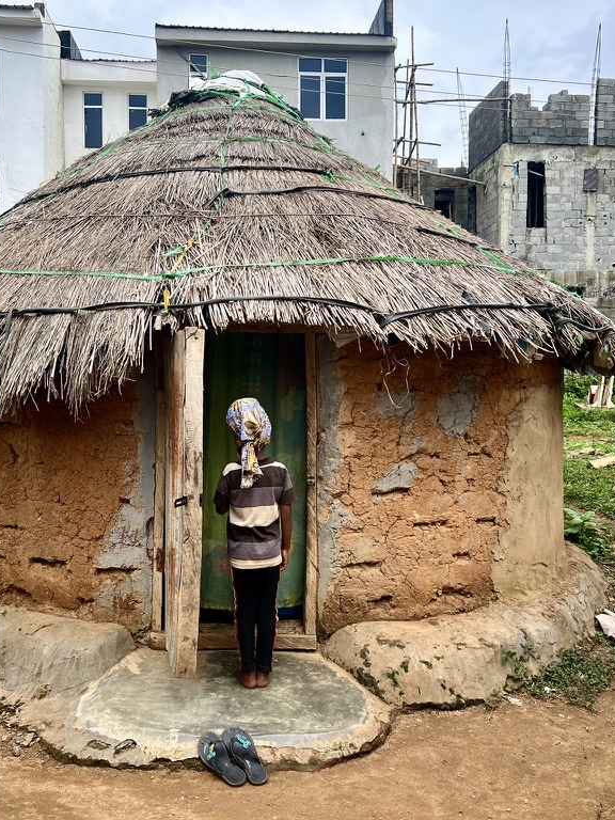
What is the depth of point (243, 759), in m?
3.586
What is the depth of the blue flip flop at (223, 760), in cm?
357.0
